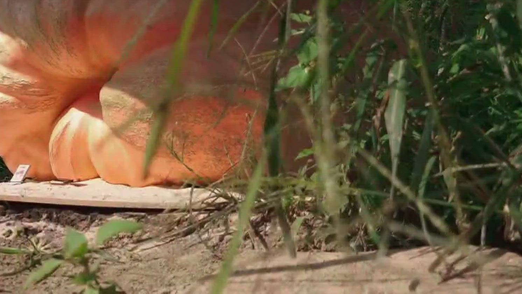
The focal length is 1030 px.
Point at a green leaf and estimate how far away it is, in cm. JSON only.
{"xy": [396, 112], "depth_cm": 215.1}
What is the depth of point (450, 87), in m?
2.364
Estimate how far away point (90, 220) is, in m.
3.220
